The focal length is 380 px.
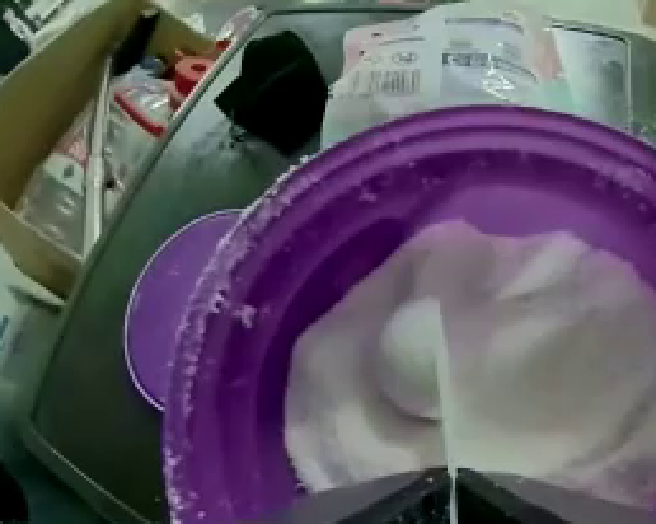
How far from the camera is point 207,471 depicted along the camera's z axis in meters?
0.10

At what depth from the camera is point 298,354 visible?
149mm

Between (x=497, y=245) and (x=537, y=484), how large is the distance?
94mm

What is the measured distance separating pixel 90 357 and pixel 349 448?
30.9cm

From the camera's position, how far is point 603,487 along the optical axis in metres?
0.09

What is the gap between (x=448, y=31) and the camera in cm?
27.3

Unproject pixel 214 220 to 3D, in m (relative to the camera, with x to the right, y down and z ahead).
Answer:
(-0.099, -0.036, 0.345)

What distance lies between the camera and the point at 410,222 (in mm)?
153

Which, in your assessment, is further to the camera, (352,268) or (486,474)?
(352,268)

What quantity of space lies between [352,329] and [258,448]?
0.06m

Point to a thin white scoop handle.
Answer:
(448, 433)

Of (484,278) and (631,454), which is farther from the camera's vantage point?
(484,278)

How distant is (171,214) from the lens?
0.38 m

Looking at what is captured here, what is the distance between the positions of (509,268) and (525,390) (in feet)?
0.16

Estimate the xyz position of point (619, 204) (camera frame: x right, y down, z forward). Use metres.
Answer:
(0.094, -0.020, 0.102)

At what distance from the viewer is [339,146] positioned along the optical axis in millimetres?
117

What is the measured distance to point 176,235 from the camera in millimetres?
353
